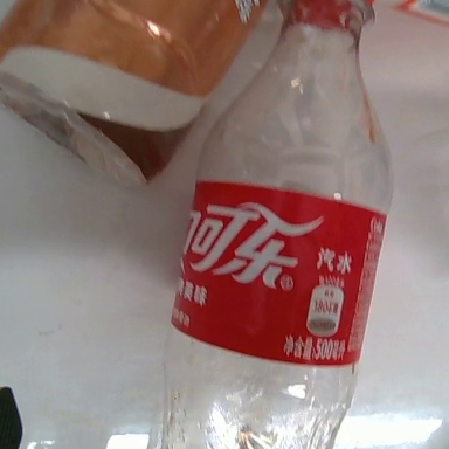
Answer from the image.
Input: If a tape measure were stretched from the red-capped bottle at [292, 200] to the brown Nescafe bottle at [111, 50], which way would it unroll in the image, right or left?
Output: Left.
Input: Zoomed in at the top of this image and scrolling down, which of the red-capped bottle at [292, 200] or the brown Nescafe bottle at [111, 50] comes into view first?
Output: The brown Nescafe bottle.
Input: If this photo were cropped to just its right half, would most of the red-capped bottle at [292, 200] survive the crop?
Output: Yes.
